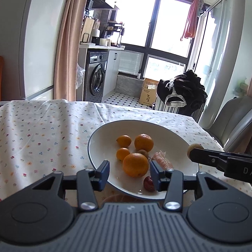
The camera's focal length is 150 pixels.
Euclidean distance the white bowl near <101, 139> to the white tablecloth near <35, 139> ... 6.0 inches
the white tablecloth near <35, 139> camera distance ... 10.7 inches
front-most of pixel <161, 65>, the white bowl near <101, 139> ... The white bowl near <101, 139>
